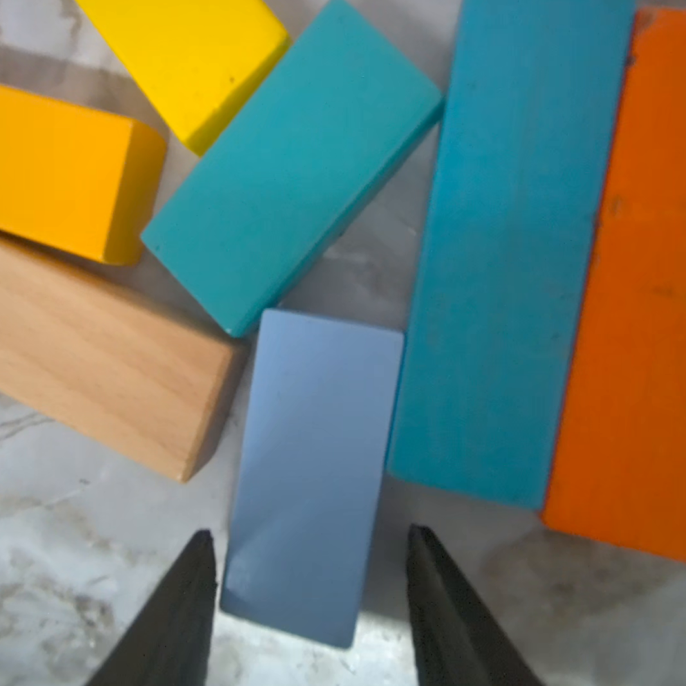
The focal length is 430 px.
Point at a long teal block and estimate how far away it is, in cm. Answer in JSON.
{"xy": [342, 111], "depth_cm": 8.2}
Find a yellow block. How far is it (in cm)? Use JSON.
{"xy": [195, 36], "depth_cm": 8.7}
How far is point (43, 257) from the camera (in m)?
0.099
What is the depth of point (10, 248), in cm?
9.6
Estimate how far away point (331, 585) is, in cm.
8.7
